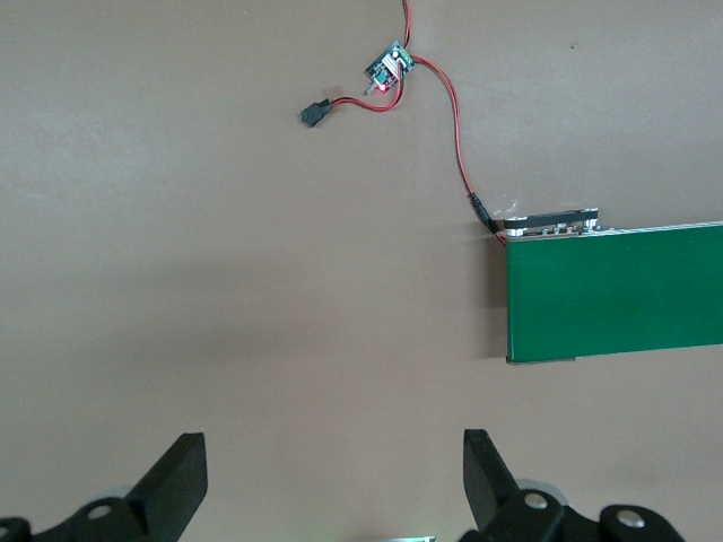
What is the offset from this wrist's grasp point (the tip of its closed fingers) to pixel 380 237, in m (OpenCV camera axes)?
(0.030, -0.112, 0.403)

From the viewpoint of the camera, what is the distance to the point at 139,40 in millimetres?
512

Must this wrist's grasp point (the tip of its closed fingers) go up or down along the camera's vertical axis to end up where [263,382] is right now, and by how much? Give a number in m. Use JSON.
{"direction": "down", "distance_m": 0.086}

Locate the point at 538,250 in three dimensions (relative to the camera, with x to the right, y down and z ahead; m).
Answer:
(0.200, -0.030, 0.504)

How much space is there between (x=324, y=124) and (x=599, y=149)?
0.346 metres

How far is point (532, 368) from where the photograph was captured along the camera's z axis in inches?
24.03

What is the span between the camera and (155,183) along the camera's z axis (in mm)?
548

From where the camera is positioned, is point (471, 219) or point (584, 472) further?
point (584, 472)

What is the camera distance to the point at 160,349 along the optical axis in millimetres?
596

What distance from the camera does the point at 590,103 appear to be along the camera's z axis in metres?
0.535

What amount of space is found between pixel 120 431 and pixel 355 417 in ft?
1.107

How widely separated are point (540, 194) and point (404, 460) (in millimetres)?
417

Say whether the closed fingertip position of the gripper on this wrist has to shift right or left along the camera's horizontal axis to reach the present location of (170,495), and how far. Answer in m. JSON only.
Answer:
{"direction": "left", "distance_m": 0.045}

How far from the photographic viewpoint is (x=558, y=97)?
21.01 inches

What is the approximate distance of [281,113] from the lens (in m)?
0.532

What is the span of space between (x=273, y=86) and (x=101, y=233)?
0.291 m

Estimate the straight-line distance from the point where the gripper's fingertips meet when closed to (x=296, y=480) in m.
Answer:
0.544

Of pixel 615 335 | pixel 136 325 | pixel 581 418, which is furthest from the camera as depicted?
pixel 581 418

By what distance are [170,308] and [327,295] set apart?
0.211 metres

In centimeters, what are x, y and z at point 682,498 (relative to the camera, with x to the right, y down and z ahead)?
(48.1, 33.8, 65.9)

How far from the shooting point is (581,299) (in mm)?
515

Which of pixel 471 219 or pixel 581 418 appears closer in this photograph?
pixel 471 219

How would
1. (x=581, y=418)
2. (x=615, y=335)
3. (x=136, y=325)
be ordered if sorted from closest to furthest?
(x=615, y=335)
(x=136, y=325)
(x=581, y=418)

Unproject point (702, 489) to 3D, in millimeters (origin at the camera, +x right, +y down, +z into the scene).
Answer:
(508, 322, 656)

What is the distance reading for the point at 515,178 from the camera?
554 millimetres

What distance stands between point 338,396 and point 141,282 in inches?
12.06

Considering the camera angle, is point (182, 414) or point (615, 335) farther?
point (182, 414)
